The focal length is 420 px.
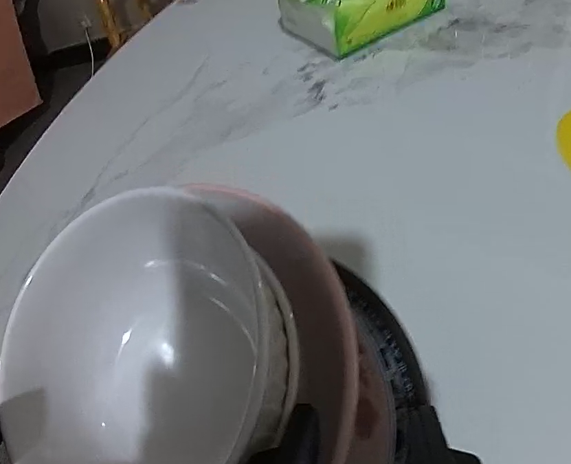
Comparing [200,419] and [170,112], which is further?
[170,112]

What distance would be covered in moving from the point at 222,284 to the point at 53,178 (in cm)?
35.9

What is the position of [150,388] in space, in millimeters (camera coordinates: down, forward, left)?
(61, 160, 58)

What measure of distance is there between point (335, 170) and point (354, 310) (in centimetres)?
12.1

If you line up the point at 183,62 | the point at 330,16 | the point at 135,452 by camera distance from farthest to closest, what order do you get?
1. the point at 183,62
2. the point at 330,16
3. the point at 135,452

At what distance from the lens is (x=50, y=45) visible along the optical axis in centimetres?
209.1

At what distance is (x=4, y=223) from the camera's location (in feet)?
1.369

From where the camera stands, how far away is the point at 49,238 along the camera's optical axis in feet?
1.186

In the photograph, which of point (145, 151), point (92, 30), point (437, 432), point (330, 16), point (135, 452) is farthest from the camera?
point (92, 30)

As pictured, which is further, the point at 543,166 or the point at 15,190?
the point at 15,190

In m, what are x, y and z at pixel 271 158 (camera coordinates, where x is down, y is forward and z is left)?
(-0.054, 0.309, 0.011)

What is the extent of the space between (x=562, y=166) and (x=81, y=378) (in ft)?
0.968

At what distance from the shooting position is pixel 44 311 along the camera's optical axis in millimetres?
146

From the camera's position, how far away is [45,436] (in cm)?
12.7

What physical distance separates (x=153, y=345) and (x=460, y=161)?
213 millimetres

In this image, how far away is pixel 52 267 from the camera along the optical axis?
147mm

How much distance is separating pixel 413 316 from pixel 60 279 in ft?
0.564

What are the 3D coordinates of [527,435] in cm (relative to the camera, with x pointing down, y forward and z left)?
(9.6, 16.1, -11.4)

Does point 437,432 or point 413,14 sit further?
point 413,14

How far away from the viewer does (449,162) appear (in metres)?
0.260

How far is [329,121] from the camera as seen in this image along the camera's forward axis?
0.312 meters

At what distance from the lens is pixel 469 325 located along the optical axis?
20.0 centimetres

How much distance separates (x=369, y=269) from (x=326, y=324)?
11.8 centimetres
